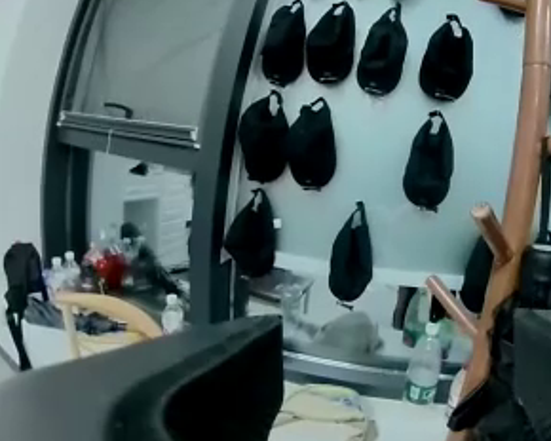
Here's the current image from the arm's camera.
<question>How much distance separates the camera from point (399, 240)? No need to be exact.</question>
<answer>78 cm or so.</answer>
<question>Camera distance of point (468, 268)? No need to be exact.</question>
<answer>67 cm, roughly.</answer>
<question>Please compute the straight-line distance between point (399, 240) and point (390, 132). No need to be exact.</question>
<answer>Around 32 cm, point to point.</answer>
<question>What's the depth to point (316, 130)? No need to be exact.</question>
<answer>Around 73 cm.</answer>
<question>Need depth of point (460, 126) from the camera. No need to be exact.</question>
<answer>Looks like 66 cm.</answer>
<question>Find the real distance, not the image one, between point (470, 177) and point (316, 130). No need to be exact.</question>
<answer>About 46 cm.</answer>
